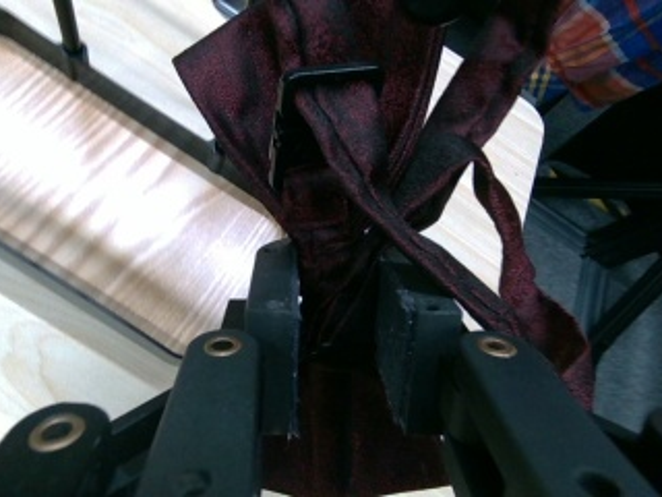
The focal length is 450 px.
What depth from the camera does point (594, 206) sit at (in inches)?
55.70

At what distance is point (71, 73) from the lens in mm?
226

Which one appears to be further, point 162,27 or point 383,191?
point 162,27

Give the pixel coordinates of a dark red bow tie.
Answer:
(352, 135)

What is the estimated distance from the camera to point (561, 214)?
1.351 meters

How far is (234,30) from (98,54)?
0.673ft

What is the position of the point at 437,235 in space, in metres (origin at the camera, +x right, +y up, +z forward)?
(0.068, 0.009, 0.296)

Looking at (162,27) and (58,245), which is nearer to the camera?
(58,245)

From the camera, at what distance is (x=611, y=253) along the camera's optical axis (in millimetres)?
1288

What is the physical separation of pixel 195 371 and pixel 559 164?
1493 mm

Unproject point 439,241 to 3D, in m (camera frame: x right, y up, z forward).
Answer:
(0.069, 0.005, 0.295)

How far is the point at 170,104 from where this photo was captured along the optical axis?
258 millimetres

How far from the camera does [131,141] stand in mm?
231

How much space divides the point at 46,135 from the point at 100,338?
0.106 meters

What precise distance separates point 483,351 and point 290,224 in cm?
4.6

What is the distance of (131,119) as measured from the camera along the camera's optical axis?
0.235m

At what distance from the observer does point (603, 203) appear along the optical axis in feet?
4.622

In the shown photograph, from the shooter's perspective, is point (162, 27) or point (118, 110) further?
point (162, 27)
